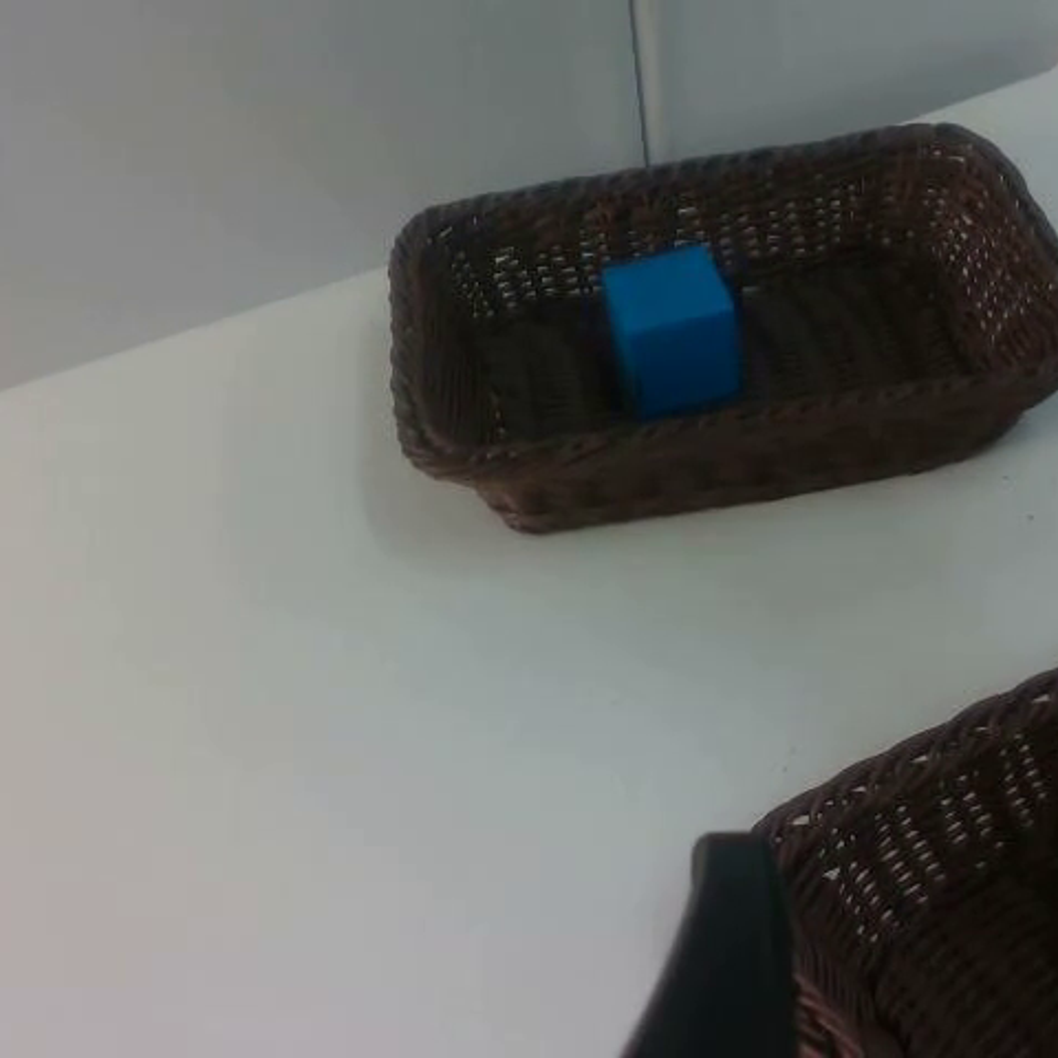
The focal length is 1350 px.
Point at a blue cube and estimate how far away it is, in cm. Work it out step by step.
Position in the image: (675, 331)
Edge pixels: (614, 345), (737, 319)
Span in the image = √((737 − 614)² + (345 − 319)²) = 126 px
Actual span ≈ 5.5 cm
Distance from the camera = focal length × actual span ÷ span in the image = 1350 × 5.5 ÷ 126 = 58.9 cm
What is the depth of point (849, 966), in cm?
9.0
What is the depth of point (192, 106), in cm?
64.9
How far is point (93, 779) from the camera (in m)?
0.539
